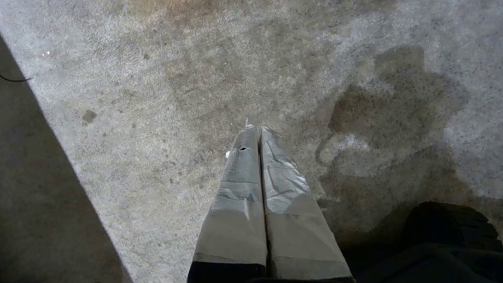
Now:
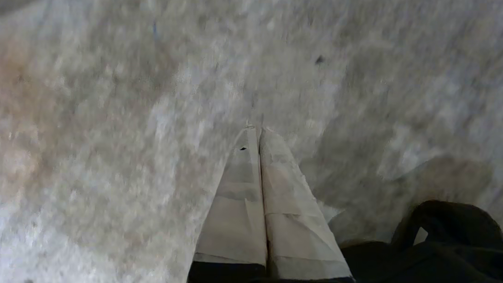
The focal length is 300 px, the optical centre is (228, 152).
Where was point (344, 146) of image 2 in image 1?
[391, 155]
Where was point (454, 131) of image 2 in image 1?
[499, 153]
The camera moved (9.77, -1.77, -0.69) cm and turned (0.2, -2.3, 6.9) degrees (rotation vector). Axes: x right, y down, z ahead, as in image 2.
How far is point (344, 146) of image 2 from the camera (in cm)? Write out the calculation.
In image 1: (391, 155)
Lens distortion: small
Without the rotation = (391, 155) rotated by (-0.2, 2.3, -6.9) degrees = (406, 135)
Disparity in x = 406 - 344 = 62 px
Pixels from centre = 406 - 228 = 178 px
Depth = (focal length × move right - pixels from centre × move ahead) / disparity = (300 × 9.77 - 178 × (-0.69)) / 62 = (2931 - (-122.82)) / 62 = 3053.82 / 62 = 49.3 cm
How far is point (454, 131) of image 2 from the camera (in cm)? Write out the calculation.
In image 1: (499, 153)
Lens distortion: small
Without the rotation = (499, 153) rotated by (-0.2, 2.3, -6.9) degrees = (520, 120)
Disparity in x = 520 - 454 = 66 px
Pixels from centre = 520 - 228 = 292 px
Depth = (focal length × move right - pixels from centre × move ahead) / disparity = (300 × 9.77 - 292 × (-0.69)) / 66 = (2931 - (-201.48)) / 66 = 3132.48 / 66 = 47.5 cm
